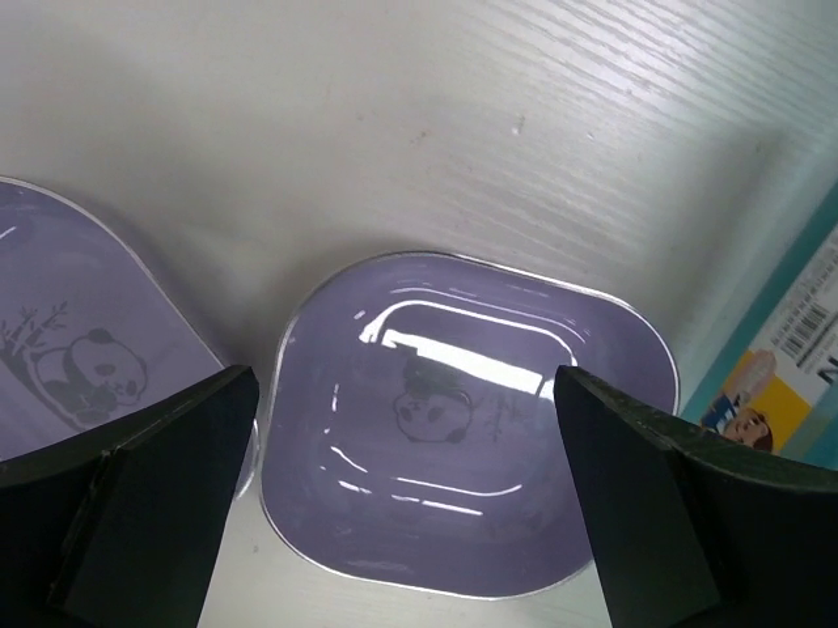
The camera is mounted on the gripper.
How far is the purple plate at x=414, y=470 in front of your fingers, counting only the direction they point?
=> 12 mm.
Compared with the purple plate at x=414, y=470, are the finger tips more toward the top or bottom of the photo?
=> Top.
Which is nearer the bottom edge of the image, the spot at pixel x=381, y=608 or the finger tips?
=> The spot at pixel x=381, y=608.
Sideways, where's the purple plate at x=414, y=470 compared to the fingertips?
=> Right by 2 mm.
